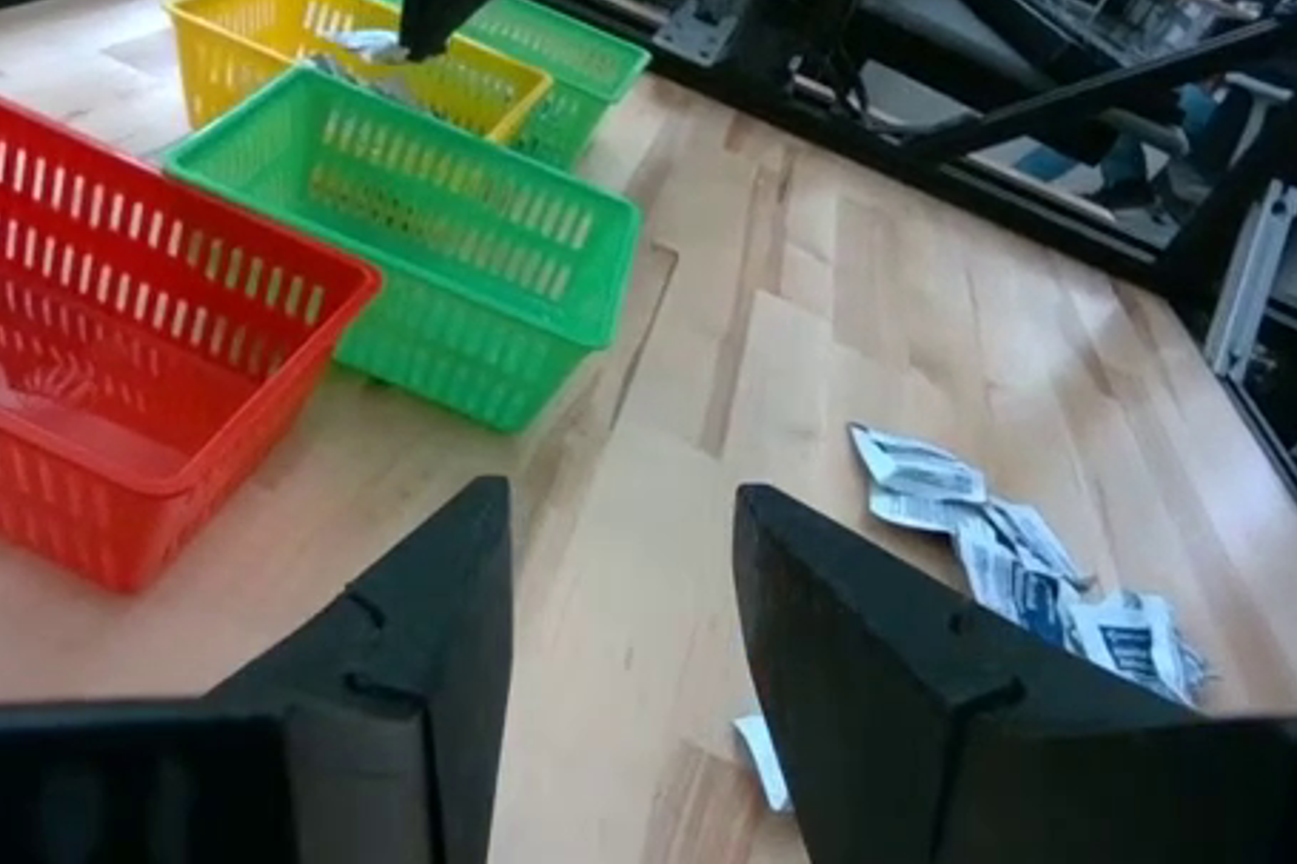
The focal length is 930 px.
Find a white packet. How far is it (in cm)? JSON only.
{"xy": [913, 466], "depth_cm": 40.6}
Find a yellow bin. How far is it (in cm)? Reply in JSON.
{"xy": [480, 95], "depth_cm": 49.9}
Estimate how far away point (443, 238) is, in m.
0.409
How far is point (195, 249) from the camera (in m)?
0.304
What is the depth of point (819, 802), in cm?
8.2
